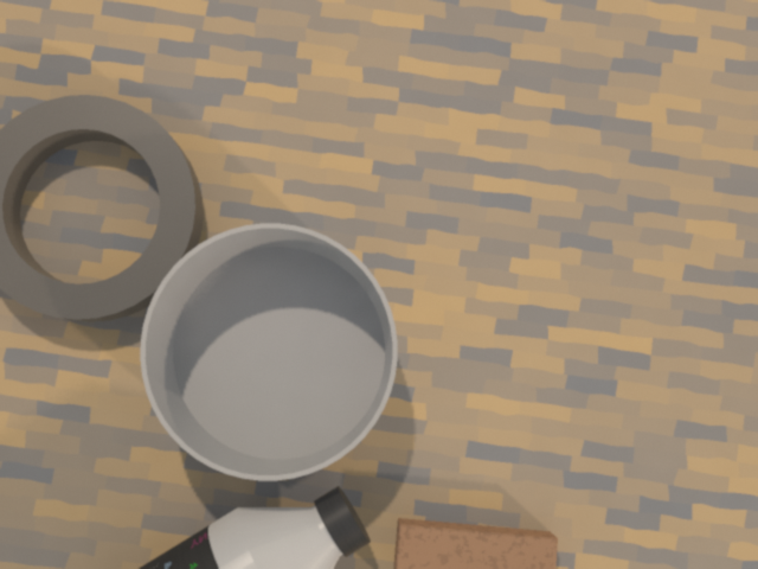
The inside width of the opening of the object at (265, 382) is 10.9 cm.
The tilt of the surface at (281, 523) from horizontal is 55°.
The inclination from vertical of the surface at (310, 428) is 90°.
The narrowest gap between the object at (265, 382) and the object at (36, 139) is 0.7 cm.
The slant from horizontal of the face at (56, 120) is 0°.
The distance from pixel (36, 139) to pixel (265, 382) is 16.3 cm.
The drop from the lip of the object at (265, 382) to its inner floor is 5.3 cm.
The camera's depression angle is 85°.
